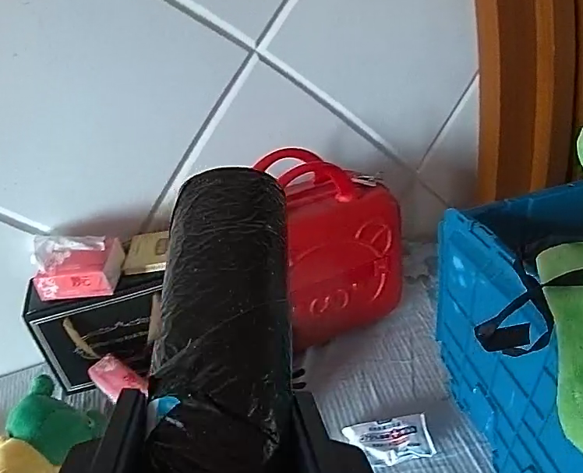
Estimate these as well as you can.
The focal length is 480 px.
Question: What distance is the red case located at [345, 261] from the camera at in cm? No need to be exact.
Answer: 70 cm

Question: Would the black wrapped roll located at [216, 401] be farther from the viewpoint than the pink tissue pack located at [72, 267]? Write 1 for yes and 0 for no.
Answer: 0

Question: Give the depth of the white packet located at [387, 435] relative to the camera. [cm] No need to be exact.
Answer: 59 cm

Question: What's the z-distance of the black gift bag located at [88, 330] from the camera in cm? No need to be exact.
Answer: 66 cm

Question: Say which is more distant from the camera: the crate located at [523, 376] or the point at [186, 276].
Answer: the crate located at [523, 376]

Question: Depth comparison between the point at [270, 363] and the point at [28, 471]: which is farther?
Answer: the point at [28, 471]

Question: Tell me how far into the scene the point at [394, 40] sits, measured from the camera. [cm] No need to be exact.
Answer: 82 cm

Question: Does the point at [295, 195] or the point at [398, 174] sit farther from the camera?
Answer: the point at [398, 174]

